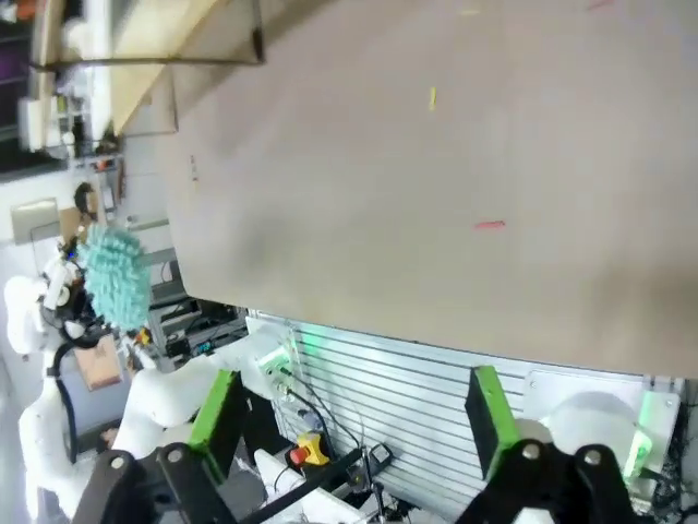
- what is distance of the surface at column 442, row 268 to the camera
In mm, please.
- 430 mm.
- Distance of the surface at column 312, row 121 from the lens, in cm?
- 51.8 cm.
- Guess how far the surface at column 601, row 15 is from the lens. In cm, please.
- 23.2 cm.
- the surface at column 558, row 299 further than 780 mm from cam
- No.
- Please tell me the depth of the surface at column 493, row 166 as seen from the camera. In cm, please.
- 35.4 cm.
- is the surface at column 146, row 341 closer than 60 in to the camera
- No.
